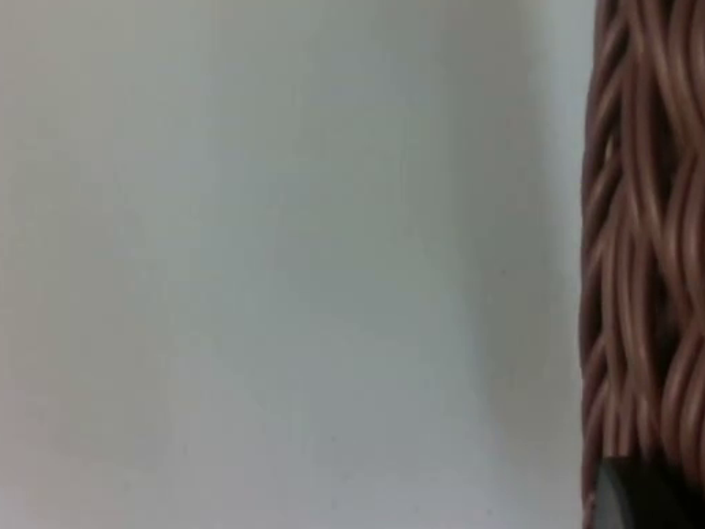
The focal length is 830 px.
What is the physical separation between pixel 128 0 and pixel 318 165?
0.267ft

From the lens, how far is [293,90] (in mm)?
295

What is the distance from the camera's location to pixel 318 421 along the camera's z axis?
0.289 m

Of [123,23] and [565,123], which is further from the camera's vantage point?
[565,123]

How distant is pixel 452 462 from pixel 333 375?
57 millimetres

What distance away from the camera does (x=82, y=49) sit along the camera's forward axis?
270 millimetres

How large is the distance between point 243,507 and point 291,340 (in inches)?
2.27

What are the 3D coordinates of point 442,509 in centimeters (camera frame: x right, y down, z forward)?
(3.3, 8.9, 30.3)

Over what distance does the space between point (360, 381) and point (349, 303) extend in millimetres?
28

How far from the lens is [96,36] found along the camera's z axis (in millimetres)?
272

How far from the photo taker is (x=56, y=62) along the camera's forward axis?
26.7 centimetres

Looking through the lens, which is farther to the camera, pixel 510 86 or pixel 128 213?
pixel 510 86

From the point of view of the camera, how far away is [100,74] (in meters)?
0.272

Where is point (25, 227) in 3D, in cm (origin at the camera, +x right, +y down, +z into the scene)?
(-10.0, -1.1, 25.9)

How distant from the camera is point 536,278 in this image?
326 mm

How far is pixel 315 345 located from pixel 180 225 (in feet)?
0.202

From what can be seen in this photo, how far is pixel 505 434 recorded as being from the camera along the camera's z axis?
0.315 meters

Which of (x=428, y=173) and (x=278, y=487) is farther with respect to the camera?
(x=428, y=173)

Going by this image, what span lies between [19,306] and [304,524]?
0.384ft

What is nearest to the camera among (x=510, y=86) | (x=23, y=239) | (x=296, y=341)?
(x=23, y=239)

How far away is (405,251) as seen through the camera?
12.05 inches

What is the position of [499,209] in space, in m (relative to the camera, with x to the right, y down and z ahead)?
(0.057, -0.021, 0.322)

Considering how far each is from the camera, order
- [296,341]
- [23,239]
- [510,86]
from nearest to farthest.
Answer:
[23,239] → [296,341] → [510,86]
